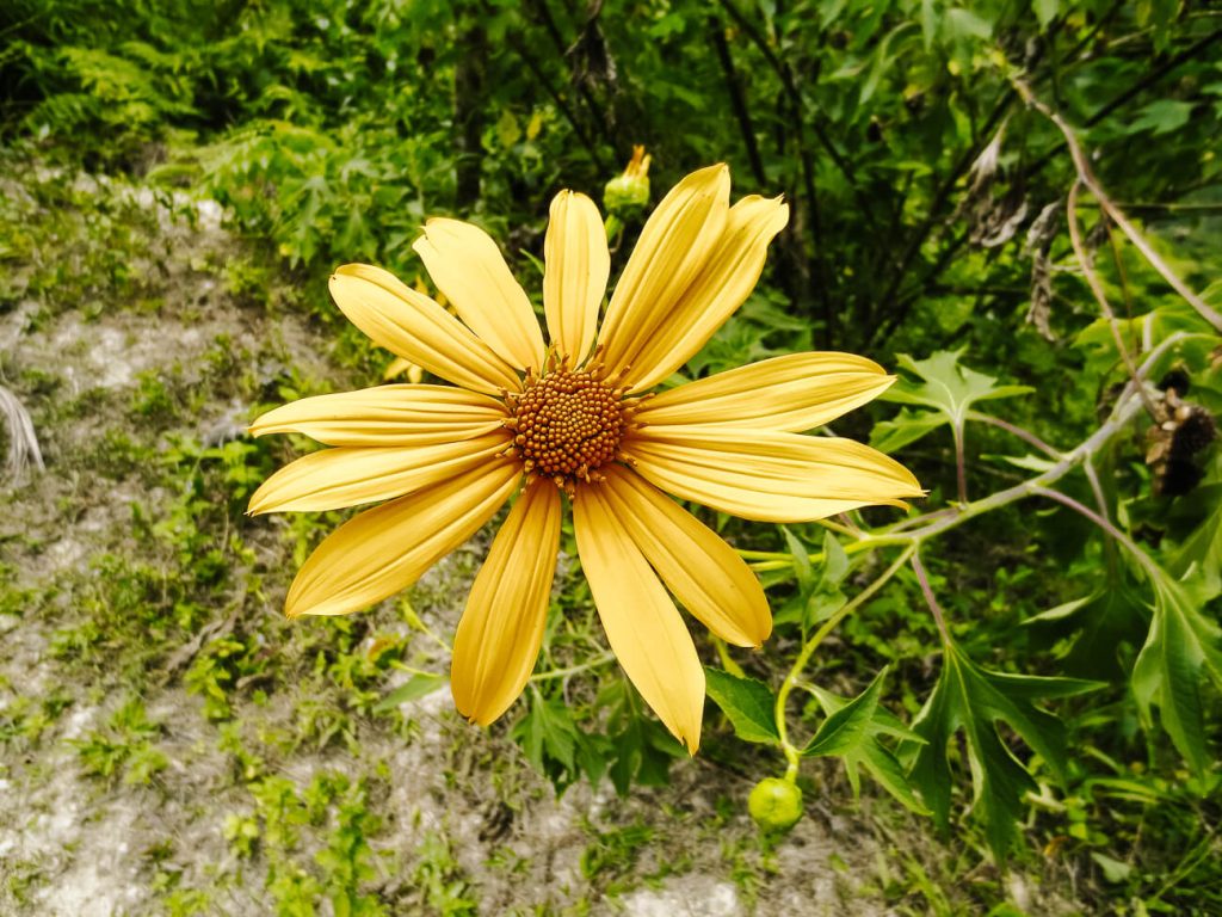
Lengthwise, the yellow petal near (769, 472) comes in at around 59 mm.
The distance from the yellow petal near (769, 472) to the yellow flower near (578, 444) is 39 mm.
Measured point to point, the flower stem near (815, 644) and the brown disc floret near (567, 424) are 68 mm apart.
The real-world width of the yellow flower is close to 132 mm.
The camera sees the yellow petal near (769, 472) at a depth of 196 mm.
